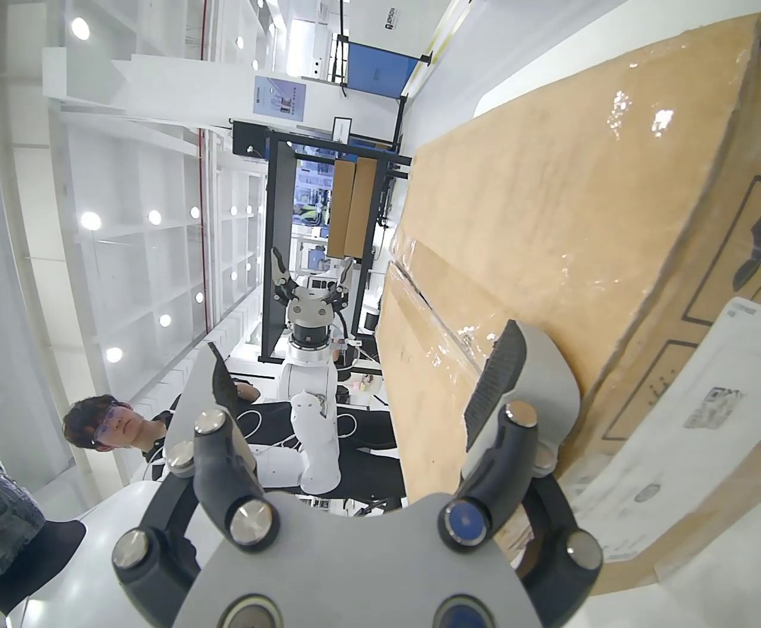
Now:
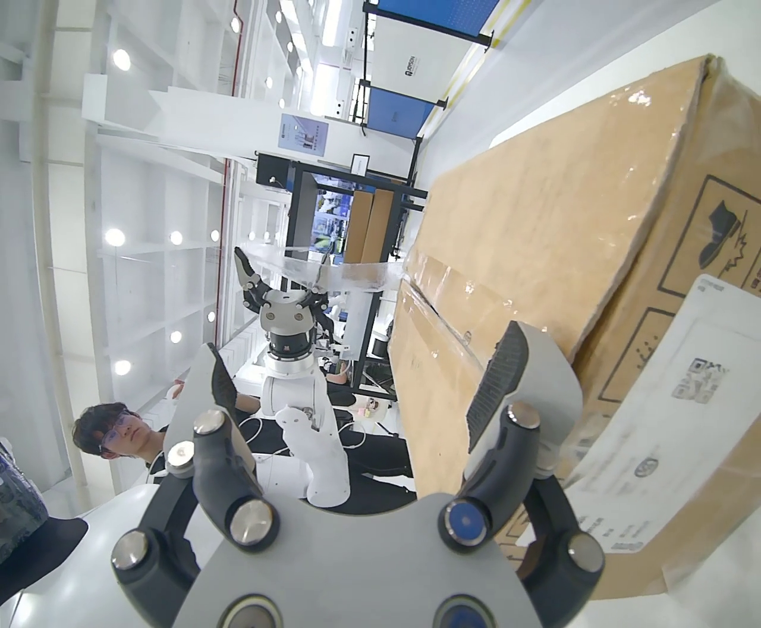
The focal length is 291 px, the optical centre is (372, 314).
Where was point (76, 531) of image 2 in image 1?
[75, 535]
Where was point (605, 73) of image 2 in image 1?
[604, 21]
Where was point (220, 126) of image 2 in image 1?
[190, 94]
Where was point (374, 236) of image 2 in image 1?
[359, 208]
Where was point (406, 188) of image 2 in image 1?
[391, 154]
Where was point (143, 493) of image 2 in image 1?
[142, 489]
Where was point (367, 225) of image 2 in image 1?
[351, 197]
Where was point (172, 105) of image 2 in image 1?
[138, 75]
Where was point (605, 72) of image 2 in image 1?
[604, 20]
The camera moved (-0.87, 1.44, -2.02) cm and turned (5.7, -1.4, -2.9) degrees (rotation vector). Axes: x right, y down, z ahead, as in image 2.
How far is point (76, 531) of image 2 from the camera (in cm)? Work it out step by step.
Match in image 1: (75, 535)
Lens distortion: too large to triangulate
Estimated depth ≈ 36.7 cm
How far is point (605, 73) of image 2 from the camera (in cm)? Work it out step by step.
Match in image 1: (604, 21)
Lens distortion: too large to triangulate
Estimated depth ≈ 29.3 cm
